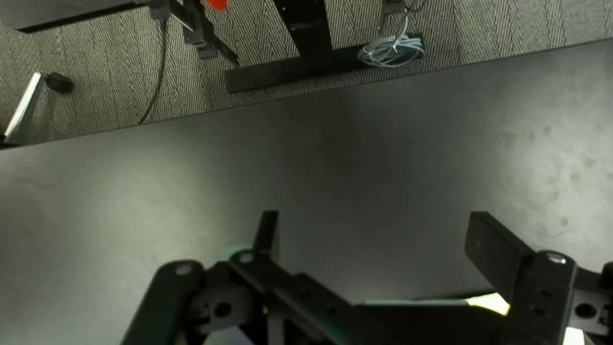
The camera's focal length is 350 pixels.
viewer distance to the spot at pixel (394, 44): 107 cm
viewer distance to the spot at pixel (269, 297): 9 cm
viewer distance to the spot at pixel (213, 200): 46 cm
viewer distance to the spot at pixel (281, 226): 45 cm
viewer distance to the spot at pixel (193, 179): 46 cm
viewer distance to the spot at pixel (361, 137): 43 cm
